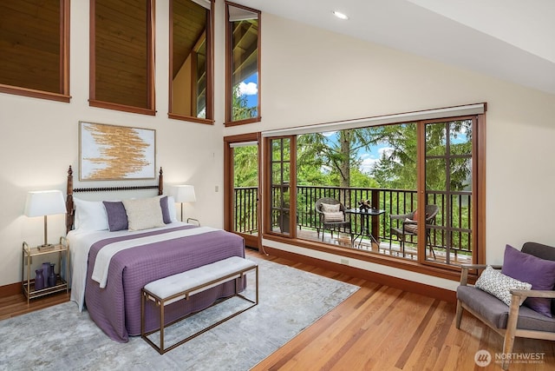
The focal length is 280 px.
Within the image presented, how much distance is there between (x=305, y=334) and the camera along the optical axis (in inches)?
97.2

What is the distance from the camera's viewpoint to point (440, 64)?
3.08 meters

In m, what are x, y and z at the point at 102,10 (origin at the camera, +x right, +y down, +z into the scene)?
(-2.87, -2.87, 4.64)

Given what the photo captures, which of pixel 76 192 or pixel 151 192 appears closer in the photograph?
pixel 76 192

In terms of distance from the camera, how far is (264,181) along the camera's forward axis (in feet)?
16.2

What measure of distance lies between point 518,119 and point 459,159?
1.98 ft

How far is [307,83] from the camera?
4.27 meters

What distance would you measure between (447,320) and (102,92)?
6409 millimetres

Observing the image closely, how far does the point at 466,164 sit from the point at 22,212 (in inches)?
199

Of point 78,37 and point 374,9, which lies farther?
point 78,37

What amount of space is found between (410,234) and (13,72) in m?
6.67

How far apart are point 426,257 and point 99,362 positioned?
3.34 metres

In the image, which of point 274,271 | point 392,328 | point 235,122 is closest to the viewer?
point 392,328

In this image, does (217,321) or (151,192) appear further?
(151,192)

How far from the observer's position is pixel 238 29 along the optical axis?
539 centimetres

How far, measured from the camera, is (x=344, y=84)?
3871mm

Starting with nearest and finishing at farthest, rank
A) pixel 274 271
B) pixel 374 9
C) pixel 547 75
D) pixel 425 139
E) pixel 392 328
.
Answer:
pixel 374 9 < pixel 547 75 < pixel 392 328 < pixel 425 139 < pixel 274 271

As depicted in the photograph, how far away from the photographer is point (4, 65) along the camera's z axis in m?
4.39

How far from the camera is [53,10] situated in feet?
14.0

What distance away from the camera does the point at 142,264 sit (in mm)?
2455

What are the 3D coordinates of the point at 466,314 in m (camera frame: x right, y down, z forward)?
(1.91, 1.29, 2.85)

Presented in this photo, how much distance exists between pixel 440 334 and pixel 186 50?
572 centimetres

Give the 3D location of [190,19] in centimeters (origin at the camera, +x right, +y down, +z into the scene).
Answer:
(-158, -301, 513)
